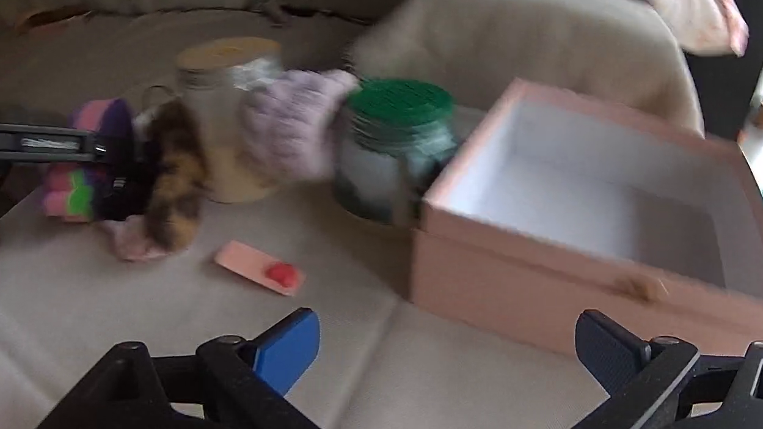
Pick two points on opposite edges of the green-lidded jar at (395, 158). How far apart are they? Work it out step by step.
Real size: about 9.4 cm
Endpoints: (385, 222), (408, 80)
Apparent size = sqrt((408 - 385)^2 + (222 - 80)^2) = 144 px
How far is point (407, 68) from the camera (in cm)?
43.4
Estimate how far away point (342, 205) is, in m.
0.286
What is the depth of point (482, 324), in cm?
24.0
